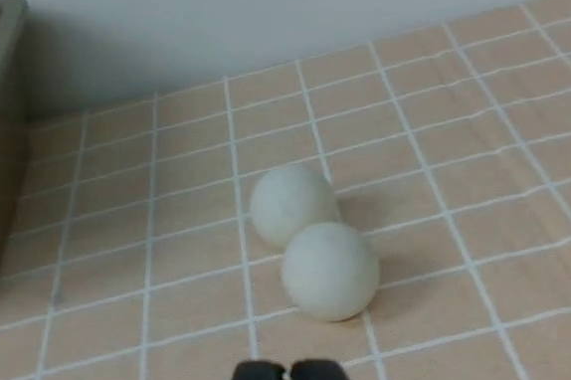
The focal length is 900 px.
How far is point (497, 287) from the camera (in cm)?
36.4
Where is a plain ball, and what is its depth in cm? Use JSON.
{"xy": [329, 259], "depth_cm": 35.3}
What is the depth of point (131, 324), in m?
0.404
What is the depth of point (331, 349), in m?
0.359
